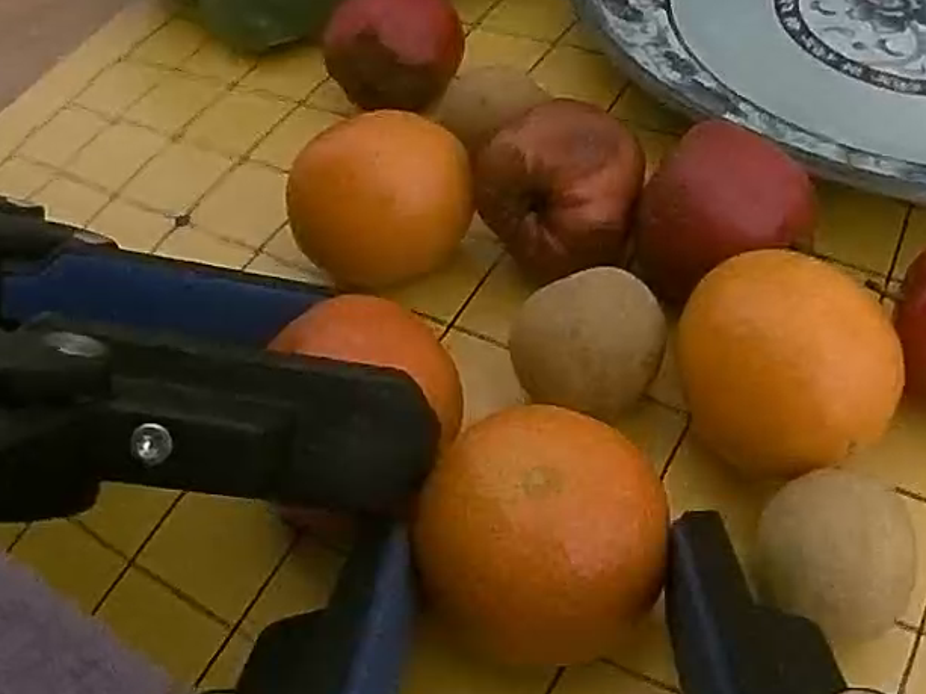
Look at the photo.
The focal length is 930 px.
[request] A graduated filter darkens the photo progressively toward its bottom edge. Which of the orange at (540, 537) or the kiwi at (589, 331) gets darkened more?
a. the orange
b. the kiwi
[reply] a
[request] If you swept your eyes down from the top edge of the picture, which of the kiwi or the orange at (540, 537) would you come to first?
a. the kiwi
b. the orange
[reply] a
